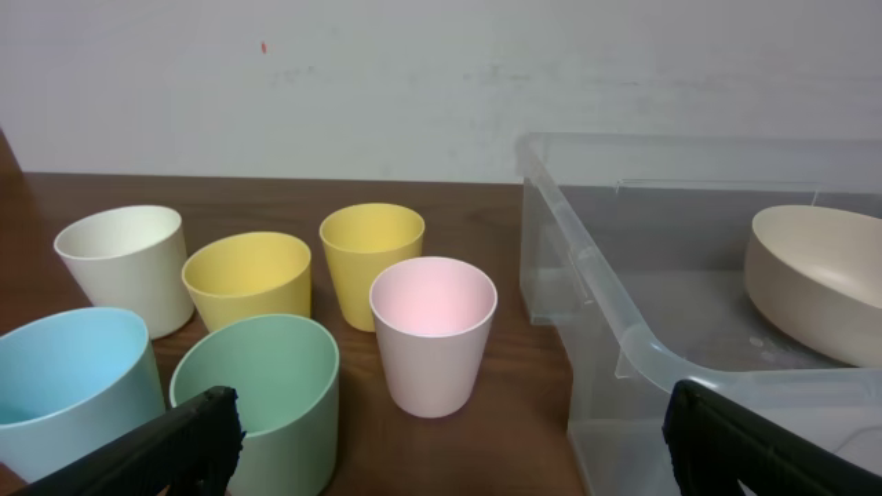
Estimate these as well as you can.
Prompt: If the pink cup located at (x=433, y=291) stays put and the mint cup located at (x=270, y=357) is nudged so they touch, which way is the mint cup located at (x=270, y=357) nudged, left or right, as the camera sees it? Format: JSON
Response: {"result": "right"}

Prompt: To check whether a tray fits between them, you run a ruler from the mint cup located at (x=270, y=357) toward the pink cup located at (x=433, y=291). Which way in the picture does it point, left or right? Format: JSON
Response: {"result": "right"}

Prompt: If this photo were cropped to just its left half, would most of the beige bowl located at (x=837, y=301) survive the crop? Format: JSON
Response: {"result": "no"}

